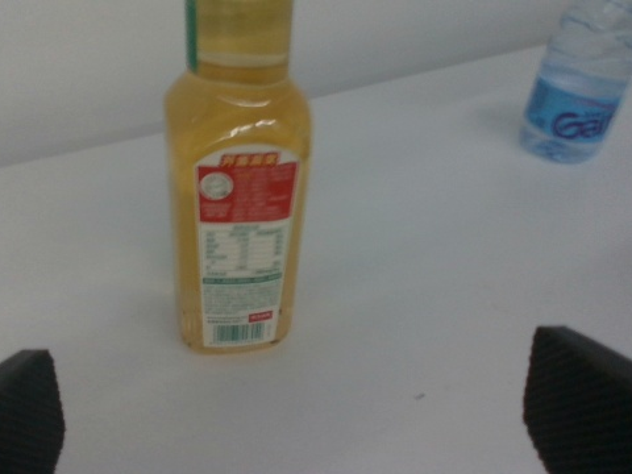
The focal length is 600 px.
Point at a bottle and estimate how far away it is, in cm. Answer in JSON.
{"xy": [587, 66], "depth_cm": 43.6}
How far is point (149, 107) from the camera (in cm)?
54.6
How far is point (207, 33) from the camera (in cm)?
22.4
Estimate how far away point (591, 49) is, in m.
0.43
